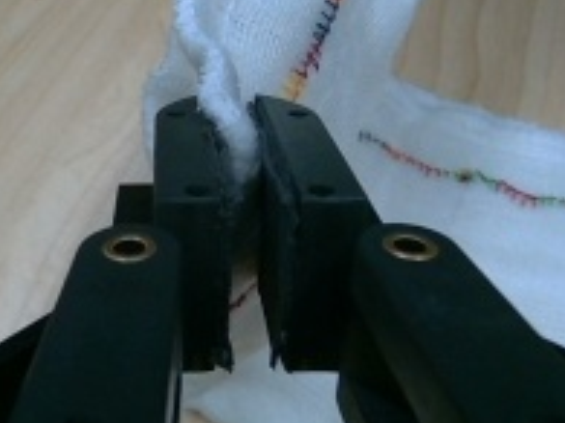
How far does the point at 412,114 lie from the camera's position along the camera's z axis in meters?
0.23

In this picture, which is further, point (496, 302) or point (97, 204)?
point (97, 204)

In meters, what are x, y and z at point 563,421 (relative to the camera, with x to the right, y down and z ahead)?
(0.022, 0.017, 0.056)

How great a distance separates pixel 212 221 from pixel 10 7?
235 millimetres

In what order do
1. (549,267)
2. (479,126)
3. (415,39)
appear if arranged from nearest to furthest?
1. (549,267)
2. (479,126)
3. (415,39)

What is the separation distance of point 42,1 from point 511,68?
197 millimetres

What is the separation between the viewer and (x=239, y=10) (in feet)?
0.33

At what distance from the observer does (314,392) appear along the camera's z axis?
18.4 cm

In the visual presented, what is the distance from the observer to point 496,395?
0.06 meters

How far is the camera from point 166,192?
0.262 feet

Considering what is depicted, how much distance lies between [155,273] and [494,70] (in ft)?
0.69

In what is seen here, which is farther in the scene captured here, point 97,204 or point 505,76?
point 505,76

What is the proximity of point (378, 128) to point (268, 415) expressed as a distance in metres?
0.10

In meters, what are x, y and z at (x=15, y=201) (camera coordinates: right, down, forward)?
(-0.097, -0.003, 0.218)

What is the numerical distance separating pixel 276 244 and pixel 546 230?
0.15m

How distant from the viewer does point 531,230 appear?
8.40 inches

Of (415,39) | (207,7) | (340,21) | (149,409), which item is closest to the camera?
(149,409)

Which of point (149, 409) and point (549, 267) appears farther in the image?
point (549, 267)

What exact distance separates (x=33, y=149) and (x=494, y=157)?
0.542ft

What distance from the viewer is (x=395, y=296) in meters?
0.07

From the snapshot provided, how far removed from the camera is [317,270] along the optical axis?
8.2 cm

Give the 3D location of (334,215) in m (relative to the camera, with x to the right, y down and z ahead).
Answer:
(0.006, 0.000, 0.080)

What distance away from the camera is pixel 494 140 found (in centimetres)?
22.7
